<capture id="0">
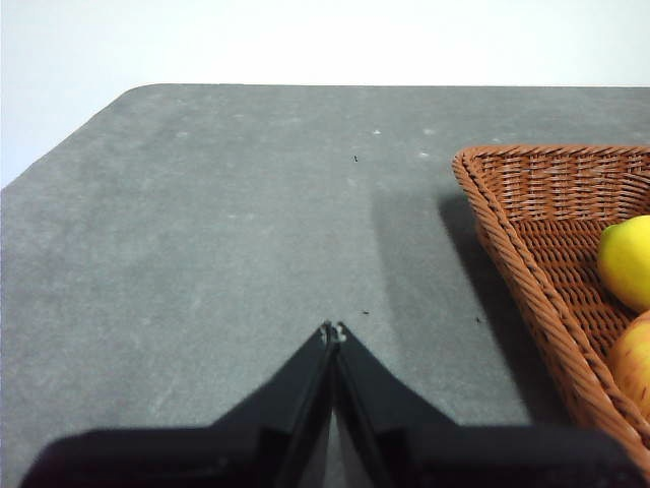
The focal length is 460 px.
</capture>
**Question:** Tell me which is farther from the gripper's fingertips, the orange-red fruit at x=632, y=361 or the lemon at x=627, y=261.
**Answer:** The lemon

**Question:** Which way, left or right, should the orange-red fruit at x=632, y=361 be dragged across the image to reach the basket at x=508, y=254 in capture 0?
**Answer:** Left

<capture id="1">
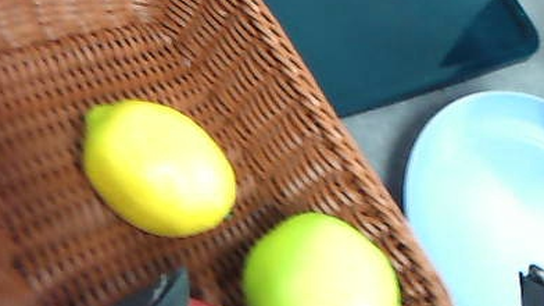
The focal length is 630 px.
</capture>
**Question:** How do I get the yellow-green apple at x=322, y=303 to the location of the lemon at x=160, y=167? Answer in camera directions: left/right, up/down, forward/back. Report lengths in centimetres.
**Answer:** Left by 7.6 cm, up by 5.8 cm, forward by 2.0 cm

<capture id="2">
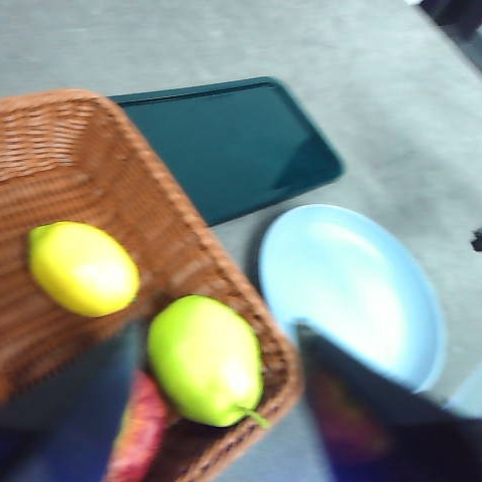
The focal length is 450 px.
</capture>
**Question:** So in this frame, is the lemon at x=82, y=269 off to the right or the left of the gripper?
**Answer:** Left

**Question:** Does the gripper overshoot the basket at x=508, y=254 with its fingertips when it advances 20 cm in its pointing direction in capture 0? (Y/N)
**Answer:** Y

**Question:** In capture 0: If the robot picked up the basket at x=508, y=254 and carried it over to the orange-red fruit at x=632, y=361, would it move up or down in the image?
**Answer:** Down

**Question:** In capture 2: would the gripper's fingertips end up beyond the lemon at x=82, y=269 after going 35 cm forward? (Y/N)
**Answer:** Y

